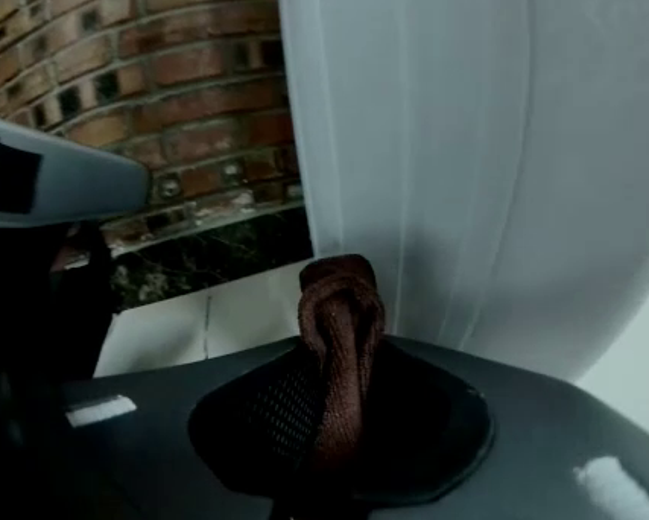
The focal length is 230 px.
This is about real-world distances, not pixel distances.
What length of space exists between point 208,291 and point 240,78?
382 millimetres

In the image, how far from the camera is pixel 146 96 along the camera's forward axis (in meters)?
0.250

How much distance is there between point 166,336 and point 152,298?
0.362 ft

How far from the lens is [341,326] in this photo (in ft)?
0.276

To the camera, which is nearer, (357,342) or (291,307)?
(357,342)

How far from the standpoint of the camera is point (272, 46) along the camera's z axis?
0.268 meters

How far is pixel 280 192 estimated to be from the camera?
1.343 ft

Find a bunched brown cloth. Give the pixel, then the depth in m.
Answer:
[339,339], 0.084 m

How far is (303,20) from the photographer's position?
115 mm

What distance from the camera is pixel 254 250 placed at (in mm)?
433

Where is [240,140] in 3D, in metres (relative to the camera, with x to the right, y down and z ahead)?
(-0.141, -0.192, 0.338)

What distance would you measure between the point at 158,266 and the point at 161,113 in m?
0.264

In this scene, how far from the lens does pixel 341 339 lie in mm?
84

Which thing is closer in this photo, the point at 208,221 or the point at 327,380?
the point at 327,380

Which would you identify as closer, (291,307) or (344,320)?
(344,320)

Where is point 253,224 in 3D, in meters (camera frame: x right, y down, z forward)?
(-0.130, -0.063, 0.407)

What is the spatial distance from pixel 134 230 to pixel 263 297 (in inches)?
10.37

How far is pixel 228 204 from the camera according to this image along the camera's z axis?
0.389 m
